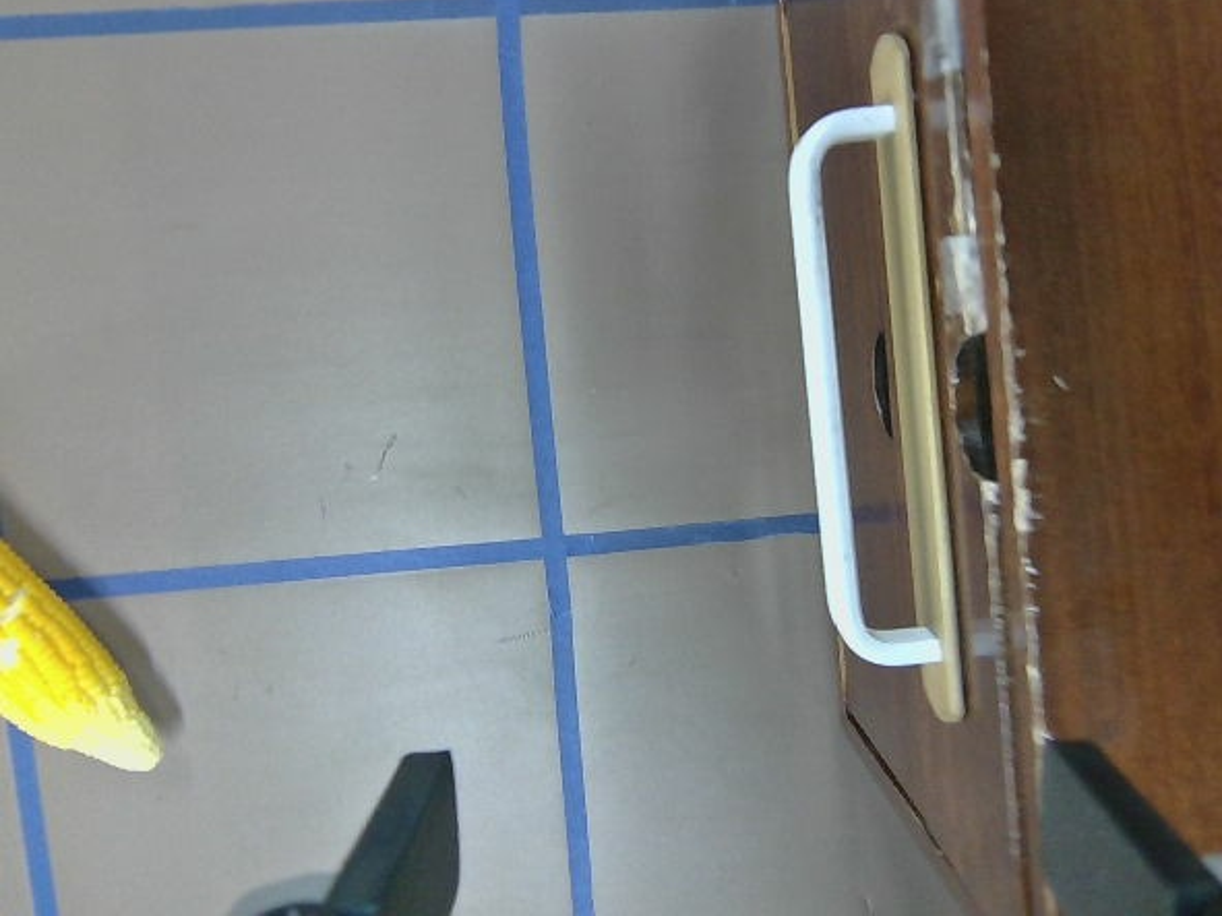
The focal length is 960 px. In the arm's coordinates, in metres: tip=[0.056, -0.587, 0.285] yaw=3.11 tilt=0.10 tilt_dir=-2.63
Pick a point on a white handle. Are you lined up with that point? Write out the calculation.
White handle: at (828, 381)
Going straight down, the gripper lands at: (644, 512)
Error right in the picture ≈ 0.047 m
Error up in the picture ≈ 0.062 m
Picture right, in the arm's axes = (cos(yaw), sin(yaw)) = (cos(3.11), sin(3.11)) = (-1.000, 0.032)
Picture up, in the arm's axes = (-sin(yaw), cos(yaw)) = (-0.032, -1.000)
Move = error right × picture right + error up × picture up = 0.047 × (-1.000, 0.032) + 0.062 × (-0.032, -1.000) = (-0.049, -0.060) m
Target = tip + move = (0.056, -0.587) + (-0.049, -0.060) = (0.007, -0.647) m
Length of the move = √((-0.049)² + (-0.060)²) = 0.077 m
Lined up (within 0.02 m)? 0.077 ≥ 0.02, so no
